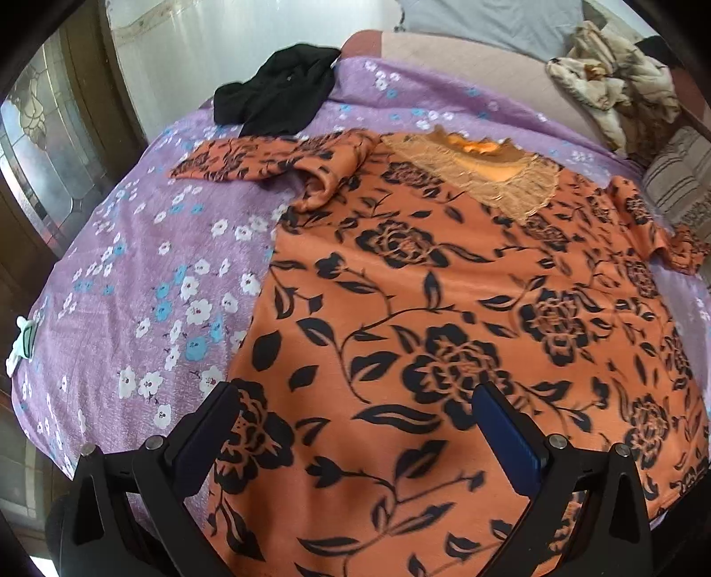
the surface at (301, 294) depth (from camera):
19 cm
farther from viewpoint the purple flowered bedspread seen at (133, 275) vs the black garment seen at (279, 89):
The black garment
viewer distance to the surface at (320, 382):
15 cm
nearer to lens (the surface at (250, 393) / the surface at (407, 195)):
The surface at (250, 393)
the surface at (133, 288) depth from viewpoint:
21 cm
